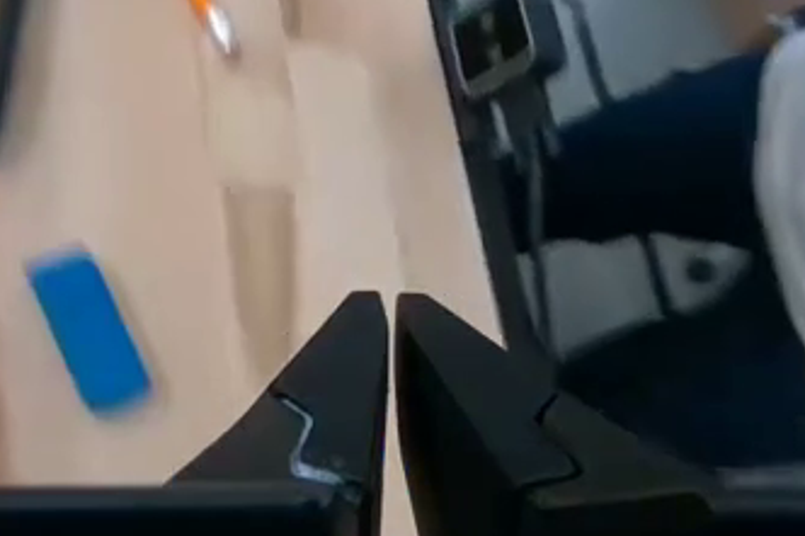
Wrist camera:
To grasp the blue eraser, the gripper must open about 2.2 centimetres.
End to end, the blue eraser spans about 5.4 centimetres.
